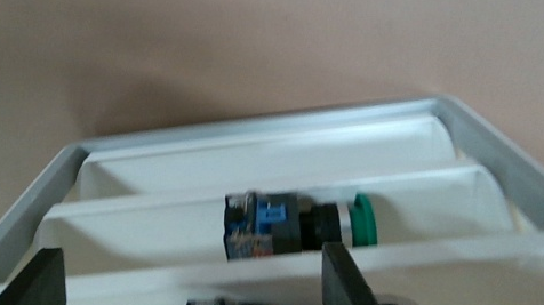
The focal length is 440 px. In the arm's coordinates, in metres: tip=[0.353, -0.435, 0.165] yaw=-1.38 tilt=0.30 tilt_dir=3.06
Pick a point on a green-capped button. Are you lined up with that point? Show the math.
Green-capped button: at (301, 225)
Where the gripper would land: (228, 89)
Gap right in the image: about 0.045 m
Gap up in the image: about -0.030 m
Image right, in the arm's axes = (cos(yaw), sin(yaw)) = (cos(-1.38), sin(-1.38)) = (0.190, -0.982)
Image up, in the arm's axes = (-sin(yaw), cos(yaw)) = (0.982, 0.190)
Move = gap right * image right + gap up * image up = 0.045 * (0.190, -0.982) + (-0.030) * (0.982, 0.190) = (-0.021, -0.050) m
New position = tip + move = (0.353, -0.435) + (-0.021, -0.050) = (0.332, -0.485) m
Distance to move = sqrt((-0.021)^2 + (-0.050)^2) = 0.054 m
Lined up (within 0.02 m)? 0.054 >= 0.02, so no
